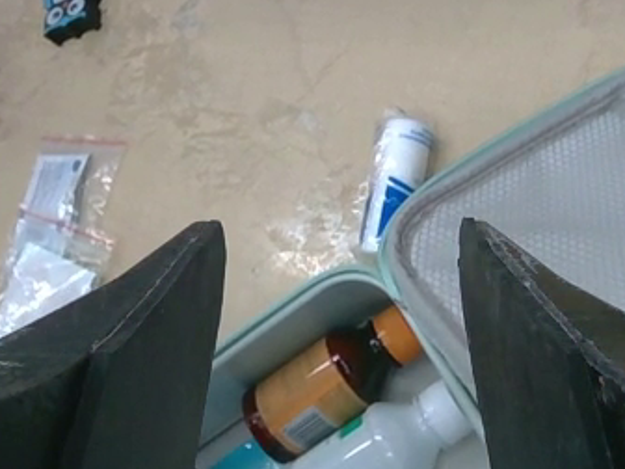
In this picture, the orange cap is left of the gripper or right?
right
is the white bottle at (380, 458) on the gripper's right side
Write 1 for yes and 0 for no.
1
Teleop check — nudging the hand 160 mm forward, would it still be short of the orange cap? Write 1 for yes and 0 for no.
0
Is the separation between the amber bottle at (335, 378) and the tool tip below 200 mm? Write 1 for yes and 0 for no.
0
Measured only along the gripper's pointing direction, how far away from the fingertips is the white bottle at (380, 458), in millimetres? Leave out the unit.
27
